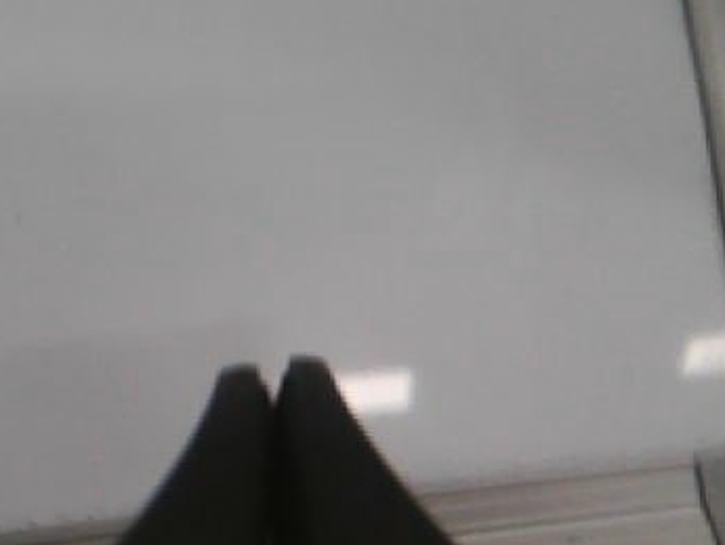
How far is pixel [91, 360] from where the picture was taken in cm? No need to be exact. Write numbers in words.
Sixteen centimetres
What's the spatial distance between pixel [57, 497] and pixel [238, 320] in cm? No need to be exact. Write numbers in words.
Four centimetres
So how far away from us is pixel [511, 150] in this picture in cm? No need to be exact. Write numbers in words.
Seventeen centimetres
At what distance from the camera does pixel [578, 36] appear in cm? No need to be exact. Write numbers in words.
Seventeen centimetres
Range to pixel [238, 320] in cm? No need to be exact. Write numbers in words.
Sixteen centimetres
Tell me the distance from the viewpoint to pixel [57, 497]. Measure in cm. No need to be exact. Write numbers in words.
Sixteen centimetres
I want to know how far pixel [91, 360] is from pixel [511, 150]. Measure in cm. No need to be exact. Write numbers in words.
Eight centimetres
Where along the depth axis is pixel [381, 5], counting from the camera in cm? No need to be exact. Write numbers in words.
Seventeen centimetres
